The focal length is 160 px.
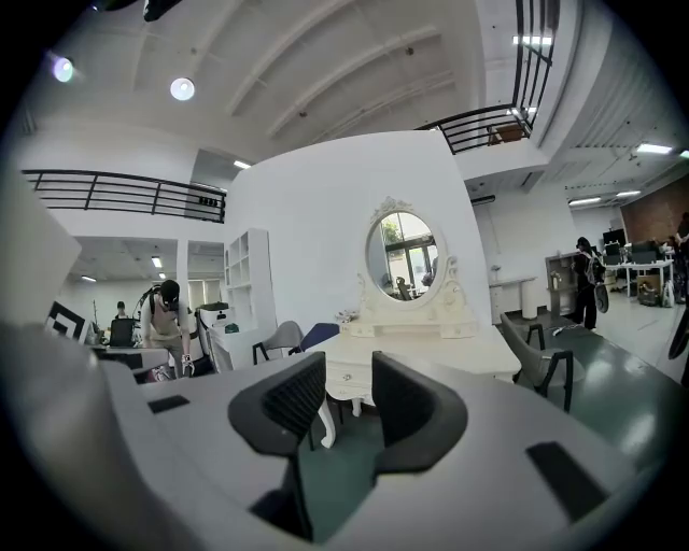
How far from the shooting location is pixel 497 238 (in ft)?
8.102

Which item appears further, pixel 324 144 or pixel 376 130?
pixel 376 130

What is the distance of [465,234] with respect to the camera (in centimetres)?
77.9

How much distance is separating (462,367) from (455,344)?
20.3 centimetres

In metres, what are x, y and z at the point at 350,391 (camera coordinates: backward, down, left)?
(-0.697, 0.569, -0.013)

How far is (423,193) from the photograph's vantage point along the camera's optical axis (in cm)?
90.5

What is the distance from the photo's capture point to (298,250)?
1.556 meters

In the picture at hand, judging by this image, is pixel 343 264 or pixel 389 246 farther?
pixel 343 264

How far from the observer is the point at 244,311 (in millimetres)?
2027

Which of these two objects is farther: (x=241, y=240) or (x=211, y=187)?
(x=211, y=187)

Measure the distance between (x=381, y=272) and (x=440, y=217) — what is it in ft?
1.648

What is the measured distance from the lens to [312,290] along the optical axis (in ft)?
4.765

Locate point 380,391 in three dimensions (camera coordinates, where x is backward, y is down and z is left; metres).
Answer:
(-0.092, 0.076, -0.021)

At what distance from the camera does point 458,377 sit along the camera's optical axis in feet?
0.216

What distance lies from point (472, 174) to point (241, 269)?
3544 millimetres

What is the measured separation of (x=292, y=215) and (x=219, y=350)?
1853 mm

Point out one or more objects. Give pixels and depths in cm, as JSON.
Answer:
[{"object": "table", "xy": [431, 350], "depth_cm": 64.0}]

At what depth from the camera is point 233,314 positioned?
2.152 meters
